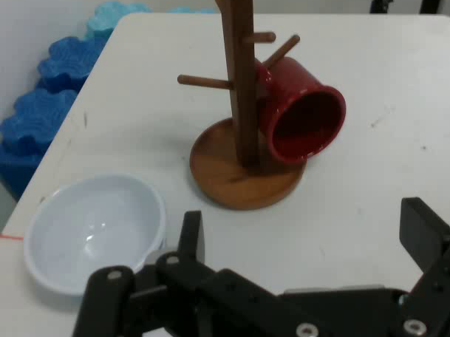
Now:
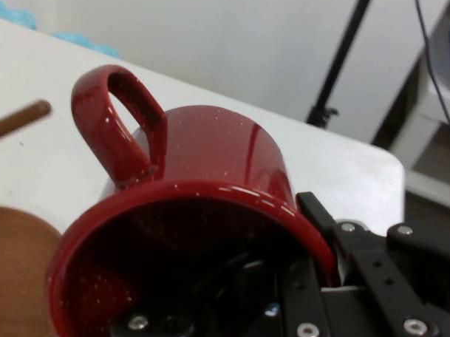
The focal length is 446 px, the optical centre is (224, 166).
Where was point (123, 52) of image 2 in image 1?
[194, 9]
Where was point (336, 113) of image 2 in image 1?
[392, 0]
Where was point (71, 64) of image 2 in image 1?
[207, 27]
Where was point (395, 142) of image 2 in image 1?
[438, 11]
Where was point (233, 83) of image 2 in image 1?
[291, 4]
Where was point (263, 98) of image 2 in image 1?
[319, 9]
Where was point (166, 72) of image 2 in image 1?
hidden
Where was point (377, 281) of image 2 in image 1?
on the gripper
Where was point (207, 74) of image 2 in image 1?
[267, 4]
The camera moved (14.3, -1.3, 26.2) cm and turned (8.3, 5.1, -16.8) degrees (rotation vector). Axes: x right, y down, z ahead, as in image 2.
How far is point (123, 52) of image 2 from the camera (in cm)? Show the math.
In image 1: (194, 9)
Lens distortion: small
Without the rotation = (194, 9) rotated by (-8.3, -5.1, 16.8) degrees = (192, 70)
Disparity in x = 192 - 123 = 69 px
Pixels from centre = 192 - 224 = -32 px
Depth = (focal length * move right - pixels from centre * move ahead) / disparity = (446 * 14.3 - (-32) * 26.2) / 69 = (6377.8 - (-838.4)) / 69 = 7216.2 / 69 = 104.6 cm
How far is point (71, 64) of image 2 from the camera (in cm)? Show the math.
In image 1: (207, 27)
Lens distortion: small
Without the rotation = (207, 27) rotated by (-8.3, -5.1, 16.8) degrees = (199, 89)
Disparity in x = 199 - 71 = 128 px
Pixels from centre = 199 - 224 = -25 px
Depth = (focal length * move right - pixels from centre * move ahead) / disparity = (446 * 14.3 - (-25) * 26.2) / 128 = (6377.8 - (-655)) / 128 = 7032.8 / 128 = 54.9 cm
